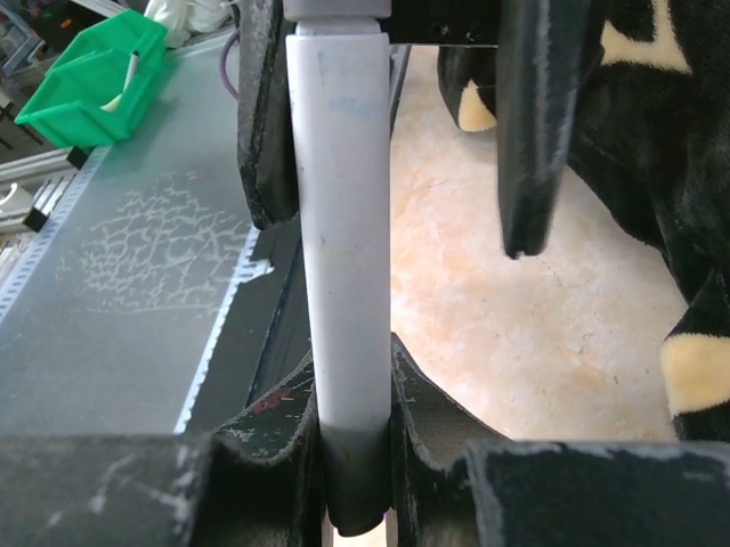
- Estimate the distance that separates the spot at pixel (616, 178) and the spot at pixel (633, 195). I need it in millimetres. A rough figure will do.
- Around 15 mm.
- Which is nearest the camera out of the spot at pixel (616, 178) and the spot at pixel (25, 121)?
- The spot at pixel (616, 178).
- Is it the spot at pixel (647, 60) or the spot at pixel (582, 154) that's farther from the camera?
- The spot at pixel (582, 154).
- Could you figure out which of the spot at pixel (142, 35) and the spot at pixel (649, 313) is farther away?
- The spot at pixel (142, 35).
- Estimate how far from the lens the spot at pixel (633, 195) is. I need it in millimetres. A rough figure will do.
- Around 295 mm.
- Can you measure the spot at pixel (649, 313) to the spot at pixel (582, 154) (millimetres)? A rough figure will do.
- Around 112 mm.
